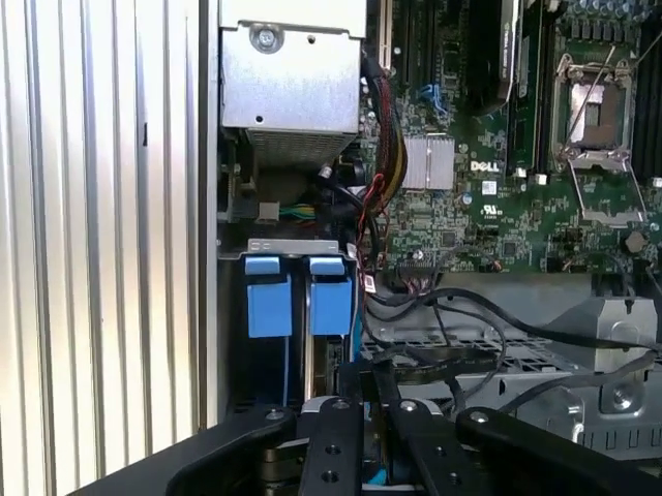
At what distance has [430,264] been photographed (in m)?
0.355

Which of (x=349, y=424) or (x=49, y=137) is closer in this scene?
(x=349, y=424)

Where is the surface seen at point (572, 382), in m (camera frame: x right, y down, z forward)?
(0.151, 0.081, 0.252)

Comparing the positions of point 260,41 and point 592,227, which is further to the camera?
point 592,227

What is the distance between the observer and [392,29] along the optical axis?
330 millimetres

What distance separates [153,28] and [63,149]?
0.392ft

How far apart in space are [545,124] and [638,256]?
15.7cm

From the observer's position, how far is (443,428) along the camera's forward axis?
96mm

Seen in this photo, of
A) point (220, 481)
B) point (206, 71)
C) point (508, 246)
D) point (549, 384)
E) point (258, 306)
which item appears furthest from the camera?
point (508, 246)

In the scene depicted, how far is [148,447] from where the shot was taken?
0.337m

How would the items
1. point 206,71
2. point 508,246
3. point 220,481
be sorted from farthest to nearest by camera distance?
point 508,246 > point 206,71 > point 220,481

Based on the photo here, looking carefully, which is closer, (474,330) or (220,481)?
(220,481)

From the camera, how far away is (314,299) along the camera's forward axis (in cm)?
20.1

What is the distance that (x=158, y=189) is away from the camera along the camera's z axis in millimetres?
331

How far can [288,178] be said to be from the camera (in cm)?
32.7

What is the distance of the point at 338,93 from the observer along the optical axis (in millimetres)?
187

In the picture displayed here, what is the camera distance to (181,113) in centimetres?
33.2

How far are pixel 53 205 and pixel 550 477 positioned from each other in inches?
14.17

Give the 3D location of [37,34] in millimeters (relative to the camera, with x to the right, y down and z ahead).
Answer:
(-223, -167, 309)

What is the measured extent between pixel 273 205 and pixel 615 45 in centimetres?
34.9

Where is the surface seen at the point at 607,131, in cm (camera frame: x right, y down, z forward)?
(25.2, -11.1, 36.8)

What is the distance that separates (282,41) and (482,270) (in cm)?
26.1

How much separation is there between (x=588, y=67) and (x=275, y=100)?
32.3 cm
